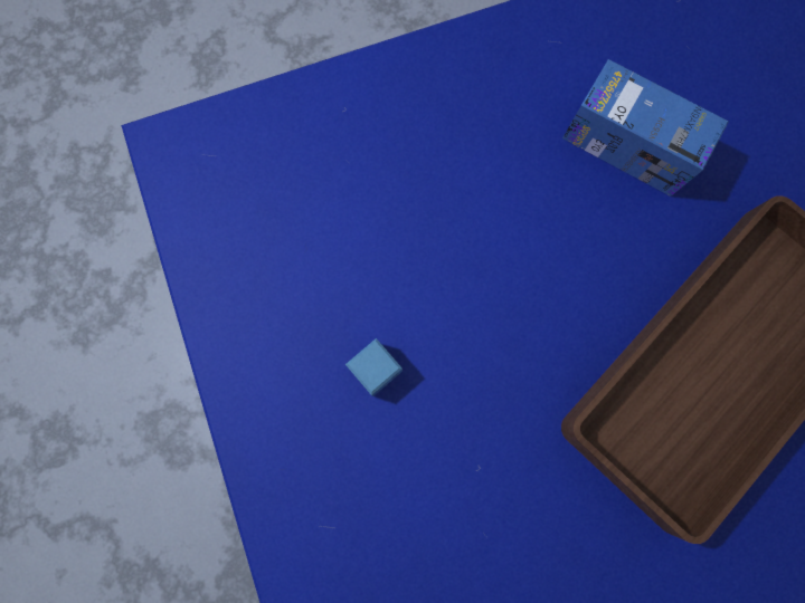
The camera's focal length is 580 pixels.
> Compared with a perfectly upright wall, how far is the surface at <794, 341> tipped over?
roughly 90 degrees
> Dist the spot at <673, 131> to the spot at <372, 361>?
roughly 19.2 cm
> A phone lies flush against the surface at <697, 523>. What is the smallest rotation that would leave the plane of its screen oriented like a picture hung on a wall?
roughly 0 degrees
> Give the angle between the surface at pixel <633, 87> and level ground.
roughly 0 degrees
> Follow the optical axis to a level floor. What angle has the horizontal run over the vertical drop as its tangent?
roughly 11 degrees
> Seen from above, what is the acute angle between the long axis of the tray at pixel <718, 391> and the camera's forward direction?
roughly 43 degrees
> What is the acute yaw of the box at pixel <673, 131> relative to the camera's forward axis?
roughly 59 degrees
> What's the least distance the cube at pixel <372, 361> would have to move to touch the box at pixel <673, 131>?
roughly 15.8 cm
